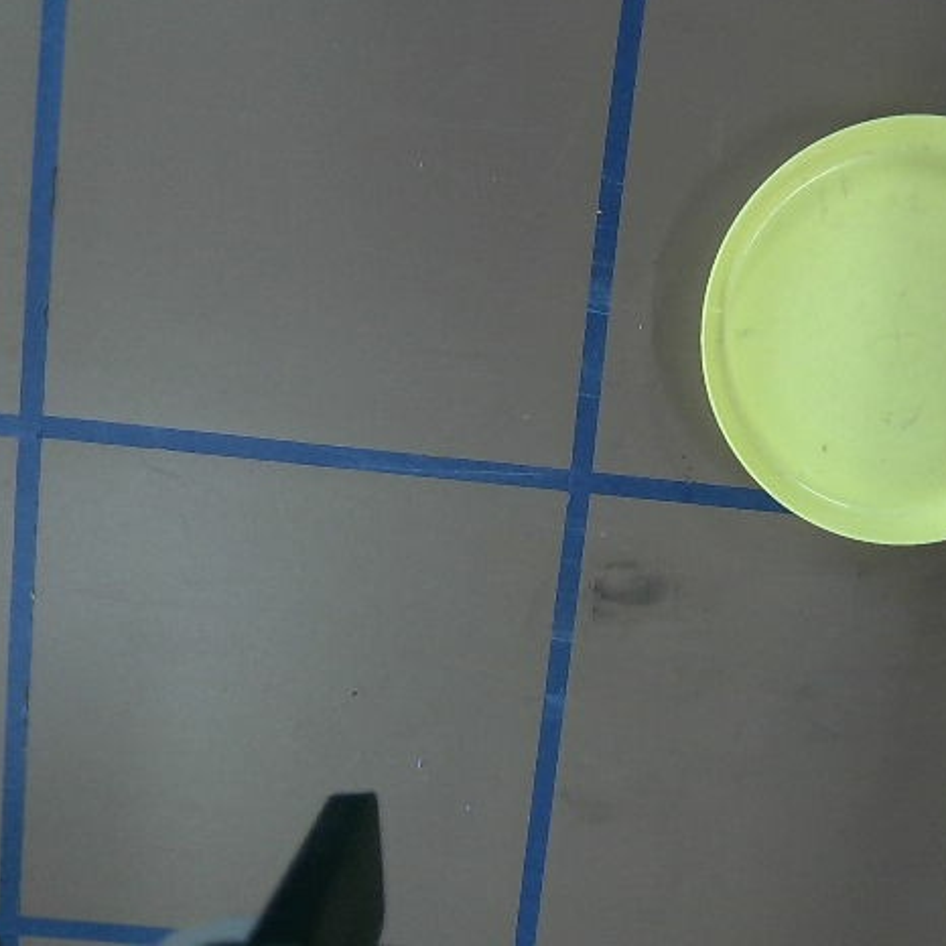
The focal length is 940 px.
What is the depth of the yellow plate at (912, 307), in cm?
40.5
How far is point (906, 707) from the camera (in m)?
0.446
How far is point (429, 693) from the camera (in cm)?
43.5
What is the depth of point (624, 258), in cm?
41.3
